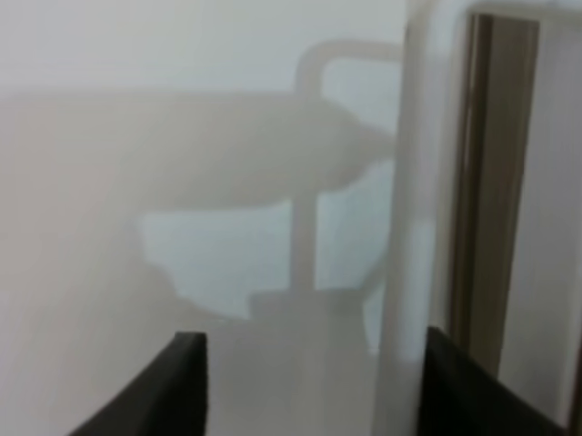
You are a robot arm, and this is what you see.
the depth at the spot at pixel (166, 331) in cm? 15.8 cm
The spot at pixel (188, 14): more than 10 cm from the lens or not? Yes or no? yes
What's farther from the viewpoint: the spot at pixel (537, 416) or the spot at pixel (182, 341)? the spot at pixel (182, 341)
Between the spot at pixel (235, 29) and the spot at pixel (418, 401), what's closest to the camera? the spot at pixel (418, 401)
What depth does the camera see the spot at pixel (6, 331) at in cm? 15.1 cm
